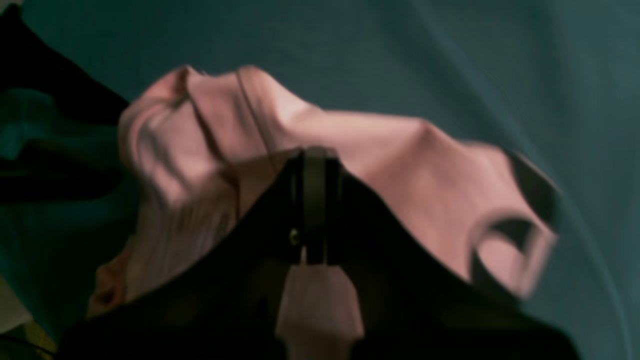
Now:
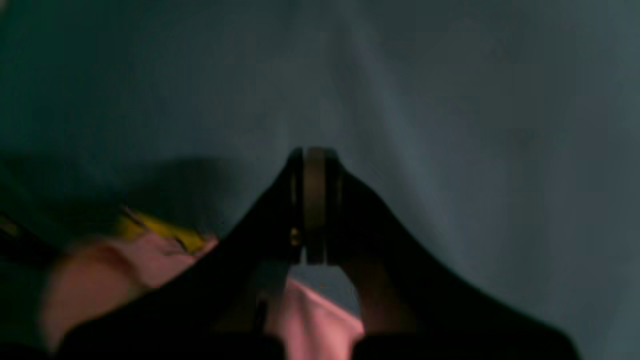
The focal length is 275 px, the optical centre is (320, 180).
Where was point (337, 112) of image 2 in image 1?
[377, 13]
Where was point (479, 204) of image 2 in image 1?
[510, 79]
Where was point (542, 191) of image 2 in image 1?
[566, 65]
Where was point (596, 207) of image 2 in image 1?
[615, 74]
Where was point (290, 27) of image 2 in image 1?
out of view
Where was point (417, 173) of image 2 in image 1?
[453, 58]
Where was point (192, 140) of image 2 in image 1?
[248, 46]
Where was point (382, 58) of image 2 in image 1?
out of view
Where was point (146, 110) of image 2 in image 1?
[205, 25]
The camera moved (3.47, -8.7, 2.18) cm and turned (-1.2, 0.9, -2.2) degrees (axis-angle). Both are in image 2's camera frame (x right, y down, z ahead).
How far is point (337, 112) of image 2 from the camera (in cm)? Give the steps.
Same point in image 1: (377, 13)
Lens distortion: small
Without the rotation = (377, 13) rotated by (1.2, -0.9, 2.2) degrees = (380, 8)
Disparity in y = 8 - 112 = -104 px
Pixels from centre = 8 - 180 = -172 px
Depth = (focal length * move down - pixels from centre * move ahead) / disparity = (275 * (-8.7) - (-172) * 2.18) / (-104) = (-2392.5 - (-374.96)) / (-104) = -2017.54 / (-104) = 19.4 cm
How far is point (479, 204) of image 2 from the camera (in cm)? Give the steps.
Same point in image 1: (510, 79)
Lens distortion: small
Without the rotation = (510, 79) rotated by (1.2, -0.9, 2.2) degrees = (509, 81)
Disparity in y = 81 - 204 = -123 px
Pixels from centre = 81 - 180 = -99 px
Depth = (focal length * move down - pixels from centre * move ahead) / disparity = (275 * (-8.7) - (-99) * 2.18) / (-123) = (-2392.5 - (-215.82)) / (-123) = -2176.68 / (-123) = 17.7 cm
